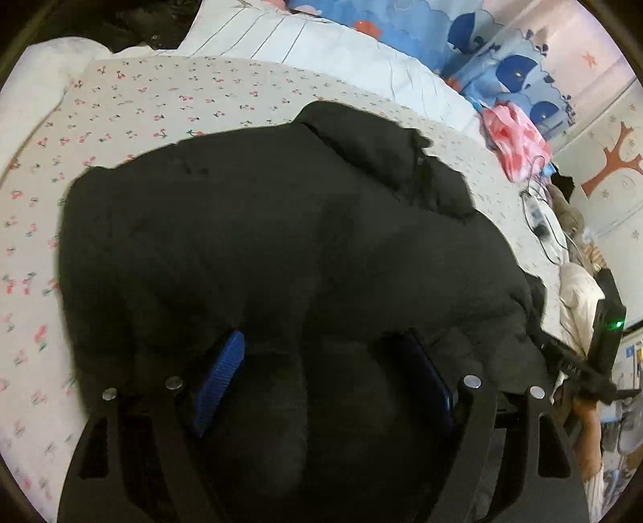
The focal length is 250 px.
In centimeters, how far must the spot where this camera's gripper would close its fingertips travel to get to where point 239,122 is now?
24.4

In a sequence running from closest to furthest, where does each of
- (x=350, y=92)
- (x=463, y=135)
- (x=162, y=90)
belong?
(x=162, y=90) → (x=350, y=92) → (x=463, y=135)

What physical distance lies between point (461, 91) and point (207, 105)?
0.88 m

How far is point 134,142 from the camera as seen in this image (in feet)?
0.55

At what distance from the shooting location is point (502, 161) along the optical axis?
1.849 ft

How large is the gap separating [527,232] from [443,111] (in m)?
0.39

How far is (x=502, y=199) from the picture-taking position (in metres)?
0.46

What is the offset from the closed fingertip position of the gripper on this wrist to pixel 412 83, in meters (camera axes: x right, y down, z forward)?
(0.233, -0.514, 0.343)

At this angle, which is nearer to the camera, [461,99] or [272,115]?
[272,115]

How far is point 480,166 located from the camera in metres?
0.47

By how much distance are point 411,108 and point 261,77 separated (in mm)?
343

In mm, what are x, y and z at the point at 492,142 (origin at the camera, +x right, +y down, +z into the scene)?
(535, -397, 565)

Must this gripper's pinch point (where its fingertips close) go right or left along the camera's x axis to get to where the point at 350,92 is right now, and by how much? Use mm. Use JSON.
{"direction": "right", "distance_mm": 51}

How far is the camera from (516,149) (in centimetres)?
52.8

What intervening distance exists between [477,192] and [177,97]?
0.52 meters

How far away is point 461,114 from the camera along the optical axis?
21.33 inches

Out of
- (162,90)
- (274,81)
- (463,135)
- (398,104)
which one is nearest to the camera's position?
(162,90)

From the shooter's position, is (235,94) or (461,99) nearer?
(235,94)

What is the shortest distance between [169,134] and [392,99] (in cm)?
45.3

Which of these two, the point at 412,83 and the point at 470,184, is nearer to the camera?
the point at 470,184

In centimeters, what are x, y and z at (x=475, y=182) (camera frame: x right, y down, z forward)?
(31.0, -17.5, 41.0)

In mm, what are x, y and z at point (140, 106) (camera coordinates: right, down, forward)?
(-216, -194, 185)

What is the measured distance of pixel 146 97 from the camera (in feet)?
0.63

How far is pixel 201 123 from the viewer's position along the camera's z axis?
21.2 cm

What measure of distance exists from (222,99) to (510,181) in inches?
30.72

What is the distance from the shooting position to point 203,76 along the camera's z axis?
249mm
